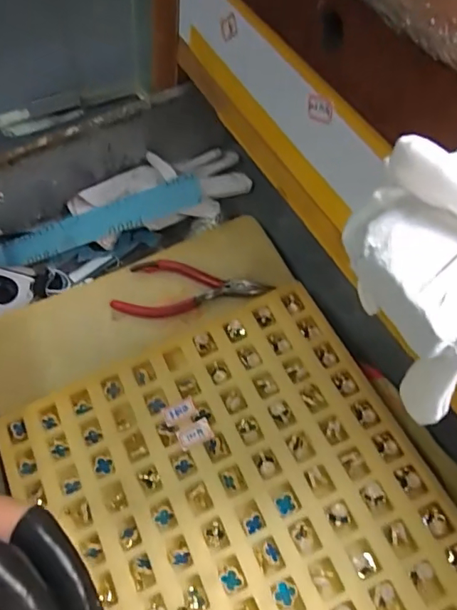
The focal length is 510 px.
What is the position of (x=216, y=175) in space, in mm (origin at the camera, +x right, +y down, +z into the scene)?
(-12, -127, 506)

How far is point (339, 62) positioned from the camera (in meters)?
0.242

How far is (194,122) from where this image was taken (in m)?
0.500

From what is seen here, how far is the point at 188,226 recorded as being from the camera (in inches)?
19.22

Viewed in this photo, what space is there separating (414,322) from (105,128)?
386 millimetres

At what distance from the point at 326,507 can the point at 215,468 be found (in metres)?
0.076

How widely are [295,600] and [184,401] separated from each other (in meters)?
0.143

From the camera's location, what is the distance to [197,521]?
0.318 m

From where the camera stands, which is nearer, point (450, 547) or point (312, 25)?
point (312, 25)

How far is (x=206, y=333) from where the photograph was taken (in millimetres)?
387

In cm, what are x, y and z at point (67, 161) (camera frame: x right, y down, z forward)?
(-14.8, -13.1, 46.5)

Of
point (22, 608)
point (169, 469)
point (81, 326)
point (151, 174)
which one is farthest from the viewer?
point (151, 174)

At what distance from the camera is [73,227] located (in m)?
0.468

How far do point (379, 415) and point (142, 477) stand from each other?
16.7 centimetres

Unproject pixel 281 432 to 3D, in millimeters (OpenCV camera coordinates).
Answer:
(36, 87, 344)

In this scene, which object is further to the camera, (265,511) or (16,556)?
(265,511)

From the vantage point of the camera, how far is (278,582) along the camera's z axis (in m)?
0.296

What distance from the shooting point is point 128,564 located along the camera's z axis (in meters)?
0.315

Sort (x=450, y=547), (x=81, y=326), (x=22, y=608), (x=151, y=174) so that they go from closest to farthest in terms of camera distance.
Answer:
(x=22, y=608), (x=450, y=547), (x=81, y=326), (x=151, y=174)

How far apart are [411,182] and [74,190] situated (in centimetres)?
39.3

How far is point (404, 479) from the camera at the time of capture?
0.321 m

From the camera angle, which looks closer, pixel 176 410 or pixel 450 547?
pixel 450 547

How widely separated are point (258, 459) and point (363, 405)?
8.2cm
